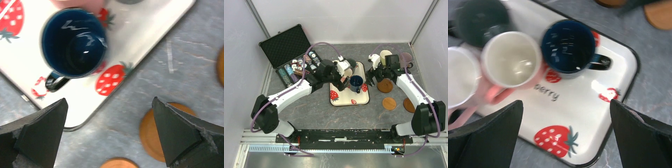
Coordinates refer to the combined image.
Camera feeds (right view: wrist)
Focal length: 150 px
Looking down the gripper's axis, the fingertips are behind the dark green-grey cup at pixel (481, 21) by 18.3 centimetres.
